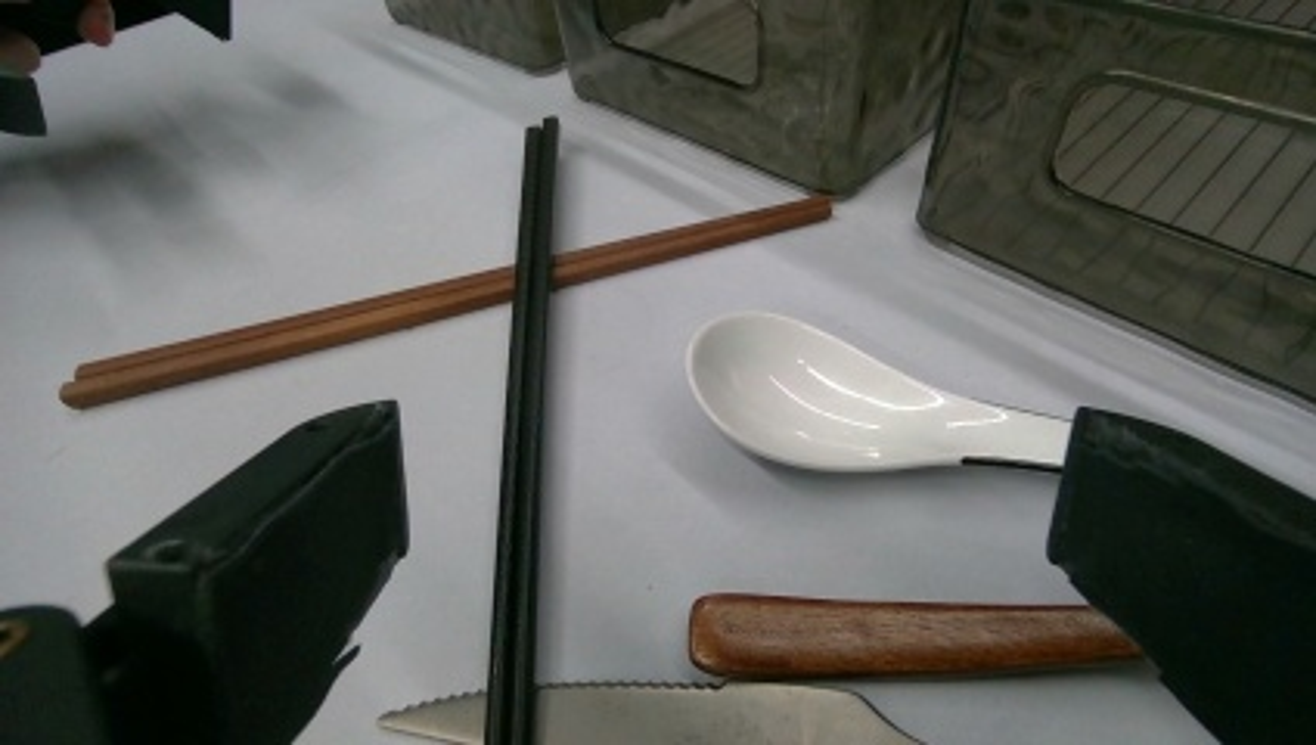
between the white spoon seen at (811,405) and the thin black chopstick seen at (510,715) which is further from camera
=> the white spoon
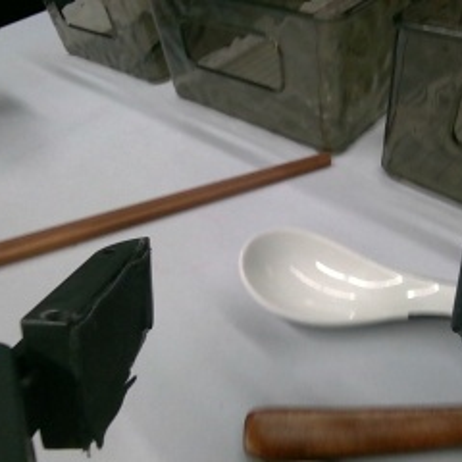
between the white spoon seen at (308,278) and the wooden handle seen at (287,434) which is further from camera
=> the white spoon
